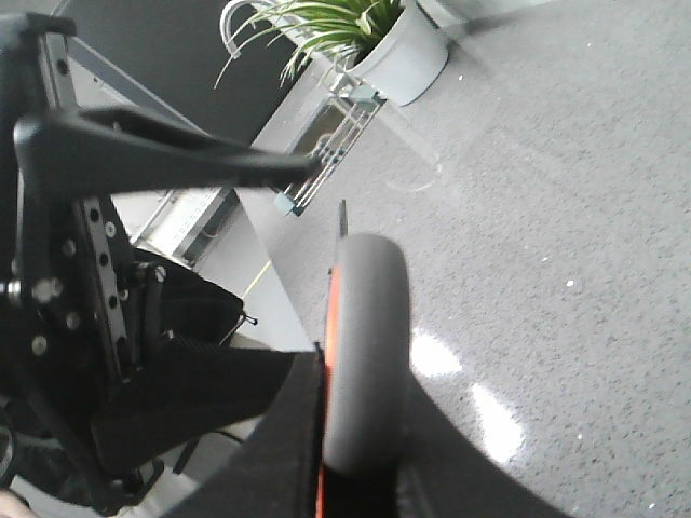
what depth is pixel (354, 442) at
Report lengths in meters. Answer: Pixel (354, 442) sits about 0.070 m away.
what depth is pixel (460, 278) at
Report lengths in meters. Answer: Pixel (460, 278) sits about 0.595 m away.
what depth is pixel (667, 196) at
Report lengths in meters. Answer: Pixel (667, 196) sits about 0.441 m away.
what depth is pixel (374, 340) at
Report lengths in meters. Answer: Pixel (374, 340) sits about 0.074 m away.
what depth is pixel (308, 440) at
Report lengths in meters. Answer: Pixel (308, 440) sits about 0.078 m away.
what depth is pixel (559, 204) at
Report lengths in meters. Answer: Pixel (559, 204) sits about 0.538 m away.
